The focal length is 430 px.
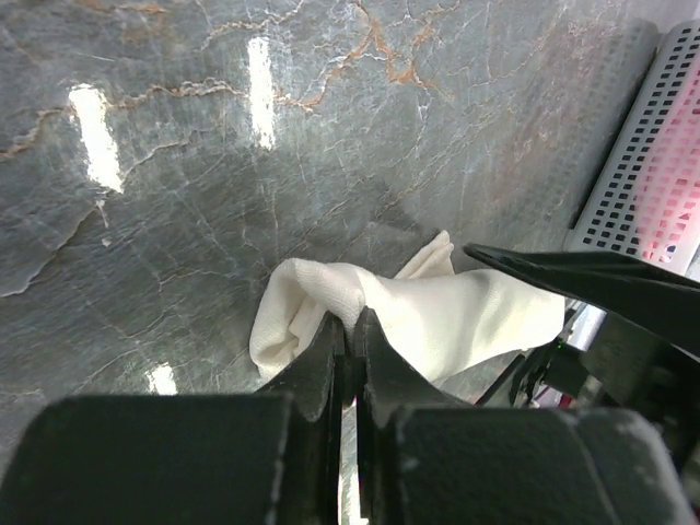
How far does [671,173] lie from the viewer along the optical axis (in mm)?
396

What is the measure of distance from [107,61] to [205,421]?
8.8 centimetres

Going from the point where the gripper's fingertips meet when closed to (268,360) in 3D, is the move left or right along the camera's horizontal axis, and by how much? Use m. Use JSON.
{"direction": "left", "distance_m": 0.030}

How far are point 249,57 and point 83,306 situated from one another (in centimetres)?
7.6

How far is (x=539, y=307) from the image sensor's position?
27.2 centimetres

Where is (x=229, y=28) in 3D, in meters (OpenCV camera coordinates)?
(-0.032, -0.058, 0.105)

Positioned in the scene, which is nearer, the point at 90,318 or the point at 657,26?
the point at 90,318

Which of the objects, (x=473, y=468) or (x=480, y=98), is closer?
(x=473, y=468)

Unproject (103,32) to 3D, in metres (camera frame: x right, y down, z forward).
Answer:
(-0.052, -0.047, 0.086)

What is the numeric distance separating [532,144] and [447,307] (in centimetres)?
14.7

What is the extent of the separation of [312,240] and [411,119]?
0.217ft

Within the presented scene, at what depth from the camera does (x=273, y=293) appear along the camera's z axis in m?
0.146

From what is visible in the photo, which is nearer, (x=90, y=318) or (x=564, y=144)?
(x=90, y=318)

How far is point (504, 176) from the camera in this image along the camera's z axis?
26.8 cm

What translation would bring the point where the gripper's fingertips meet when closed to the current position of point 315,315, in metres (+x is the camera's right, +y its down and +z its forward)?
(-0.012, -0.001, 0.000)

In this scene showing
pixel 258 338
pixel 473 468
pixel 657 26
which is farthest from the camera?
pixel 657 26

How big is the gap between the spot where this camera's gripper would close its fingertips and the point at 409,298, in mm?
41

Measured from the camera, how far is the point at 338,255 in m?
0.171

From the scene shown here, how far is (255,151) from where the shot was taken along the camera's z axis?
0.408 ft

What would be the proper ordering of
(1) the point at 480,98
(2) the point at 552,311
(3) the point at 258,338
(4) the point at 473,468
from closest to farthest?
(4) the point at 473,468
(3) the point at 258,338
(1) the point at 480,98
(2) the point at 552,311

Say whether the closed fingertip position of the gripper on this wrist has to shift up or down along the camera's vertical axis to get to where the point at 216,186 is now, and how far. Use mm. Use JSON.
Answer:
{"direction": "up", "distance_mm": 40}

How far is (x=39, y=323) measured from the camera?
0.097m

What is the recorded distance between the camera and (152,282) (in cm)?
11.4

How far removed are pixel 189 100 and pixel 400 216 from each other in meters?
0.110

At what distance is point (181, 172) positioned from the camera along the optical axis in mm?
109

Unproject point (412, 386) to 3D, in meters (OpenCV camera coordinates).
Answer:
(0.011, 0.023, 0.081)

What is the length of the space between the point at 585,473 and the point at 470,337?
8.05 inches
